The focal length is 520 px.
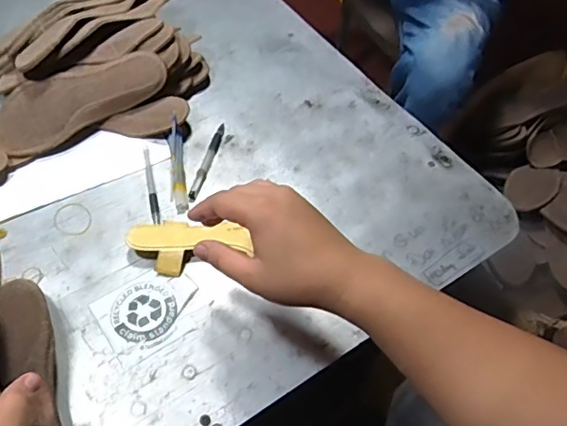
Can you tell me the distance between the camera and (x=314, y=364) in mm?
546

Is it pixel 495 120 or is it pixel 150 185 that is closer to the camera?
pixel 150 185

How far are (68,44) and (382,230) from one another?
46.6 centimetres

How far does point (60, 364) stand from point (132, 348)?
7.4 cm

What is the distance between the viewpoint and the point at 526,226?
3.257ft

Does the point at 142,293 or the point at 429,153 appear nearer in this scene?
the point at 142,293

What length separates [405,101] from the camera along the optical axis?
865mm

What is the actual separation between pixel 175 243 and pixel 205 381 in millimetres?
160

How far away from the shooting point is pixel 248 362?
54.6cm

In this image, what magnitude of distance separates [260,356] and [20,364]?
0.767 ft

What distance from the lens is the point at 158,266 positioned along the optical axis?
23.51 inches

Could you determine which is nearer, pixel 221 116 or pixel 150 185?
pixel 150 185

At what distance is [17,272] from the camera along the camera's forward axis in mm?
596

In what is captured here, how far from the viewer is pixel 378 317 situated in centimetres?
42.0

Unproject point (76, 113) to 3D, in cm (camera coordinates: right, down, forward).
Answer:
(-27.0, -12.9, 69.1)

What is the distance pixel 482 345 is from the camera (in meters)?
0.399

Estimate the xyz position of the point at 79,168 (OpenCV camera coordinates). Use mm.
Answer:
(-326, -71, 841)

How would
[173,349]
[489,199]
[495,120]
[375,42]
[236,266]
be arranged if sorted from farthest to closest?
1. [375,42]
2. [495,120]
3. [489,199]
4. [173,349]
5. [236,266]

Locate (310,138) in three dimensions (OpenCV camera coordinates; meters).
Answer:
(0.038, -0.104, 0.741)

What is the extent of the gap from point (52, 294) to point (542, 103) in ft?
3.228

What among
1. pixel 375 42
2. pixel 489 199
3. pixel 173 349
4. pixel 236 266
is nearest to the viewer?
pixel 236 266

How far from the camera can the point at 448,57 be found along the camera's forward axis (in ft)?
2.517

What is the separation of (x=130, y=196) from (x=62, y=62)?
197 millimetres
